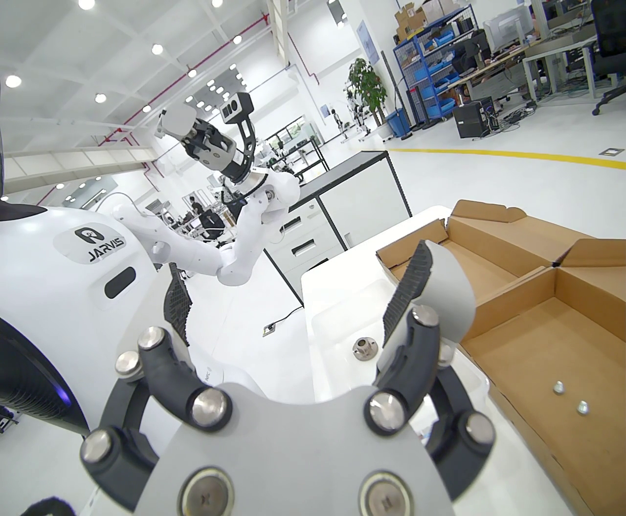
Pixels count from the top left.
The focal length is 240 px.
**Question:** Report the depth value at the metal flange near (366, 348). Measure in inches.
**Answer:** The camera is 19.6 in from the metal flange near (366, 348).

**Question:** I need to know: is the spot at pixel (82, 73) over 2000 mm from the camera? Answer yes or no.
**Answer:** yes

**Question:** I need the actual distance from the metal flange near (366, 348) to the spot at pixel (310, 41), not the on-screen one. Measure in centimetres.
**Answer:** My estimate is 711.2 cm.

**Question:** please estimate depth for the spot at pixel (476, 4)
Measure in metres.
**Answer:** Approximately 3.110 m.

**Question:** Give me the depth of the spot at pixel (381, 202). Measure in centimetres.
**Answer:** About 111.4 cm from the camera.

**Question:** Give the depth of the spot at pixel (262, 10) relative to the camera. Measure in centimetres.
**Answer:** Maybe 499.7 cm.

